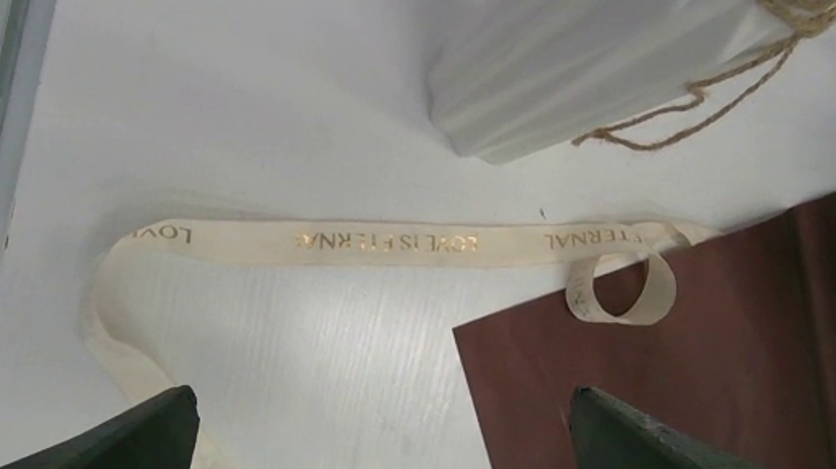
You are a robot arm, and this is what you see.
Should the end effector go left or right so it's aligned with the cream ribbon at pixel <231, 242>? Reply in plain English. To reach the cream ribbon at pixel <231, 242>, the hand has to go left.
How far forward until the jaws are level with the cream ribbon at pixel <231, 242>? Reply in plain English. The fingertips would draw even with the cream ribbon at pixel <231, 242> after a forward move of 17.5 cm.
